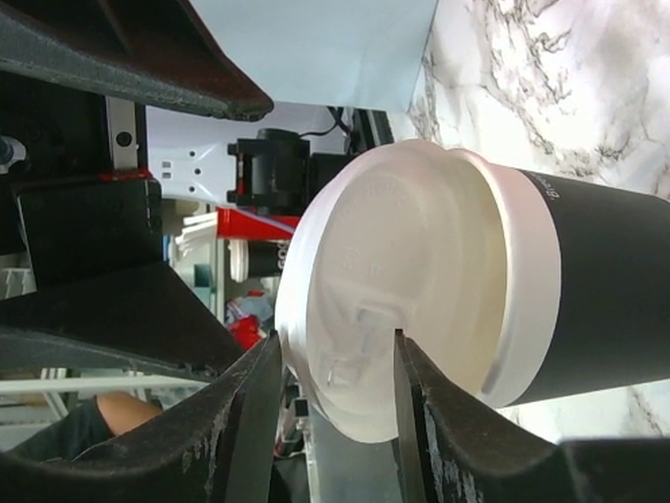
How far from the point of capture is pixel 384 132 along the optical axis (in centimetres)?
55.8

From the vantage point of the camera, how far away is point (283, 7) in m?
0.421

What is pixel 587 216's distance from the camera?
0.484ft

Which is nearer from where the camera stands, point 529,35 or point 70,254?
point 70,254

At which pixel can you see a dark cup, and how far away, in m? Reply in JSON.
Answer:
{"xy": [626, 289], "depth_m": 0.144}

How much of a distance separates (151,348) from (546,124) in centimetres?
23.7

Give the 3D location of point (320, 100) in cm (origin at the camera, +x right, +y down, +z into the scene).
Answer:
(-1.3, -13.4, 47.9)

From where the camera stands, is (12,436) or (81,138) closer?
(81,138)

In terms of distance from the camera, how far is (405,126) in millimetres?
506

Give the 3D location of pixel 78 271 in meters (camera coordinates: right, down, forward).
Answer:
(-0.100, 0.008, 0.210)

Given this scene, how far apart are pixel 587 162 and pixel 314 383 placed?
0.193 m

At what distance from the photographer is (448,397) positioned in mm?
96

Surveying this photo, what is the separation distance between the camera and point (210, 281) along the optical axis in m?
2.551

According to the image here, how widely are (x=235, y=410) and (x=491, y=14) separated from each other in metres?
0.343

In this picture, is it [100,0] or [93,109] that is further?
[93,109]

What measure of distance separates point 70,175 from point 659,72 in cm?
24.1

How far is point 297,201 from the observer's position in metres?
0.557

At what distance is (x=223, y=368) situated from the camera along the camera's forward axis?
0.175m
